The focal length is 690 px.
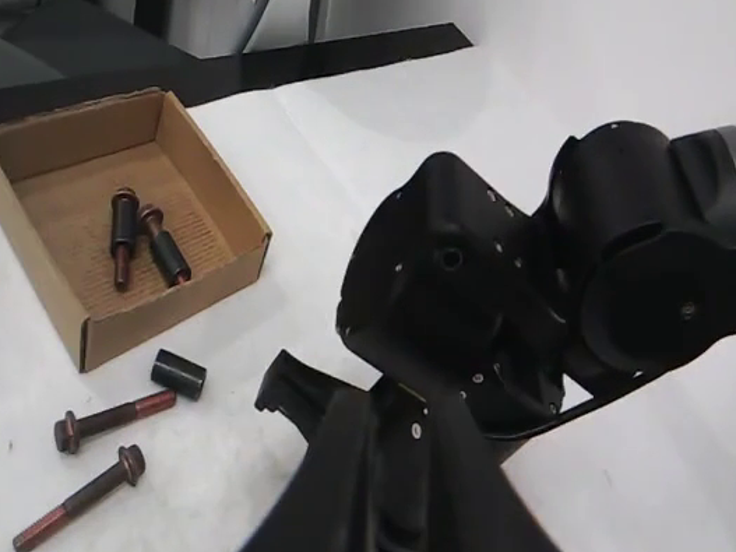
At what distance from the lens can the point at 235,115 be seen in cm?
61.4

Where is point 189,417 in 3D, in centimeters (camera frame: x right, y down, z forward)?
(-10.3, 8.1, 41.1)

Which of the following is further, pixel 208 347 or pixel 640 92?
pixel 640 92

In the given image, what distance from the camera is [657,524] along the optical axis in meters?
0.466

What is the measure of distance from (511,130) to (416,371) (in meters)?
0.521

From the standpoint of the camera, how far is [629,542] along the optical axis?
17.70 inches

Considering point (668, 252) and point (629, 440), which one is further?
point (629, 440)

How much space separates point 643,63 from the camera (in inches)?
26.33

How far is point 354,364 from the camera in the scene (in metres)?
0.471

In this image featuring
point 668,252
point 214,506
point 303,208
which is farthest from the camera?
point 303,208

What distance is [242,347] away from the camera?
0.453 meters

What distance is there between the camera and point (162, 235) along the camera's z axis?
47.8cm

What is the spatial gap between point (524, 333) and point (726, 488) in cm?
33.8

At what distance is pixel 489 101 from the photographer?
768mm

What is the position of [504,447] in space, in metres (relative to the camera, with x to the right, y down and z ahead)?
(0.058, 0.073, 0.295)

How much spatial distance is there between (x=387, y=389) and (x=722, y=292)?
138 mm

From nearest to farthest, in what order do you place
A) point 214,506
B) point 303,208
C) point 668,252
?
point 668,252 → point 214,506 → point 303,208

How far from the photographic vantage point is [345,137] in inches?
25.23

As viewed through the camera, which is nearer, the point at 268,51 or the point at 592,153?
the point at 592,153

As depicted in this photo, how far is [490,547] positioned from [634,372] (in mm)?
203

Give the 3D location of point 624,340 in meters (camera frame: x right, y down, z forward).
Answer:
(0.095, 0.024, 0.254)

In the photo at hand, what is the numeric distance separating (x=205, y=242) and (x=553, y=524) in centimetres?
30.1

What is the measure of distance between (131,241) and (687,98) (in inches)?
20.26
